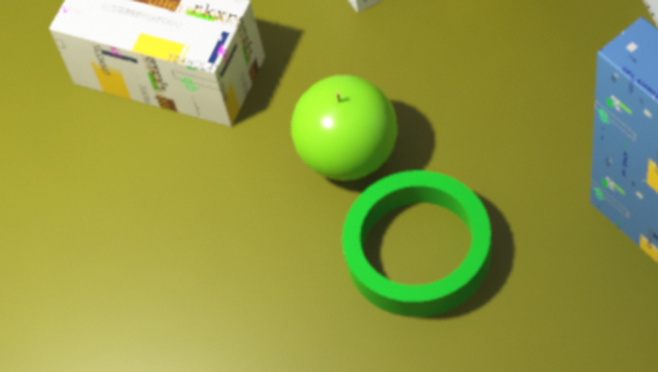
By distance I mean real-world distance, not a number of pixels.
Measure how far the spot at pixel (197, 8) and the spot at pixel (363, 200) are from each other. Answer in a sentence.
The spot at pixel (197, 8) and the spot at pixel (363, 200) are 7.1 inches apart.
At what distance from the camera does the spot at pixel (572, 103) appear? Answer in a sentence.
Looking through the camera, the spot at pixel (572, 103) is about 45.6 inches away.
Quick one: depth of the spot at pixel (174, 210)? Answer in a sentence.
The estimated depth of the spot at pixel (174, 210) from the camera is 45.3 inches.
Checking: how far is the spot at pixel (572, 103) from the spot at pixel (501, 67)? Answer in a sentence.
The real-world distance between the spot at pixel (572, 103) and the spot at pixel (501, 67) is approximately 2.4 inches.
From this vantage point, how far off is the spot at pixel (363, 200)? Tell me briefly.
The spot at pixel (363, 200) sits 43.7 inches from the camera.
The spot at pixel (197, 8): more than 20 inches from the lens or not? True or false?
true
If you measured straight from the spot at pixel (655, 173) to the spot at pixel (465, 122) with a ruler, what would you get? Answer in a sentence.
The segment joining the spot at pixel (655, 173) and the spot at pixel (465, 122) has a length of 7.7 inches.
